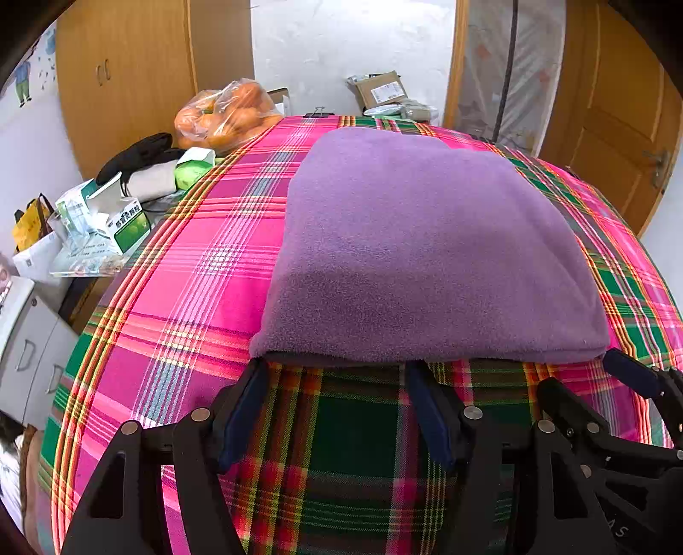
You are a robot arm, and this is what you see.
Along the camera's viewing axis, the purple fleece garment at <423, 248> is 11.5 cm out.
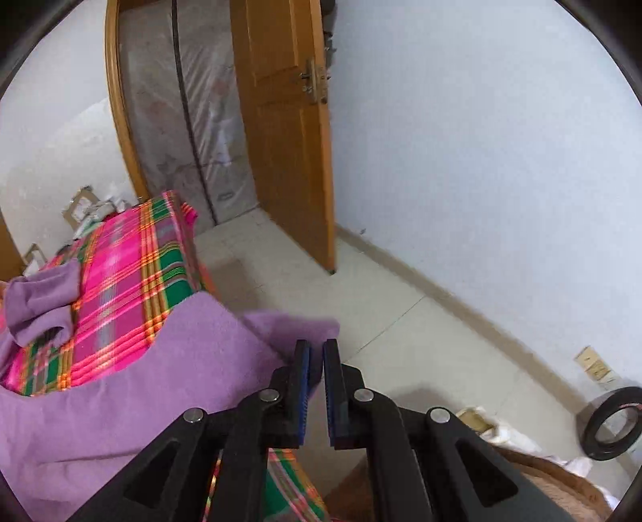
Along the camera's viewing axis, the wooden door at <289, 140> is 102.1 cm out.
